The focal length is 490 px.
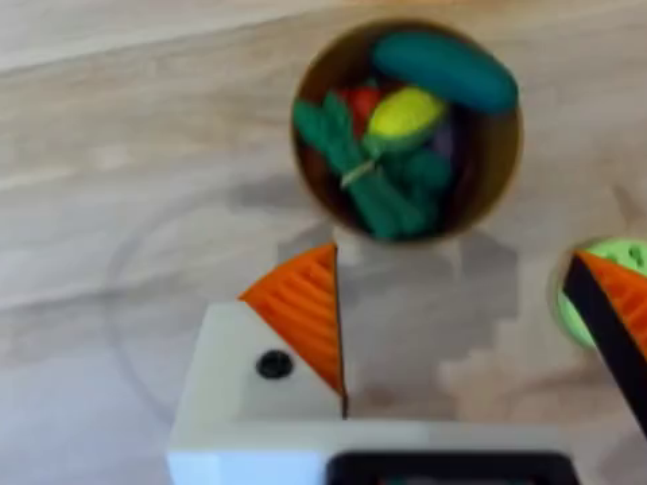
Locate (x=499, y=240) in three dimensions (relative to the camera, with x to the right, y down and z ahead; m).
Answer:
(0.138, -0.002, 0.381)

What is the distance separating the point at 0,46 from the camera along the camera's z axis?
0.39 metres

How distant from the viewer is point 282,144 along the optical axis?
384 millimetres

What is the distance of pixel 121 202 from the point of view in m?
0.38

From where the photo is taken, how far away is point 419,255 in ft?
1.25

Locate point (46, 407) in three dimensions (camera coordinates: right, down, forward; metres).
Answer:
(-0.211, 0.126, 0.381)

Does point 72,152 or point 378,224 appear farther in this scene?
point 72,152

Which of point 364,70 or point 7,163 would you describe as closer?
point 364,70

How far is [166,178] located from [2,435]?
233 millimetres

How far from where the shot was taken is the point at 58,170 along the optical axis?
15.11 inches

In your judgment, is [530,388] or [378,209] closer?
[378,209]

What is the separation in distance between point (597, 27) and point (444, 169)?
211 millimetres

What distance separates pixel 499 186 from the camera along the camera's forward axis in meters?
0.29

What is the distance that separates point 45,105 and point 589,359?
46.7 cm

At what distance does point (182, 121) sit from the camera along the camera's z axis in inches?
15.12

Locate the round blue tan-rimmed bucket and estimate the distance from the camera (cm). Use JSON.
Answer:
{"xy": [500, 162], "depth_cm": 30.1}

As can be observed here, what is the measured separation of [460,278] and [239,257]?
0.17m

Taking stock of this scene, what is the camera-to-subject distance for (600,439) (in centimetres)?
37.7
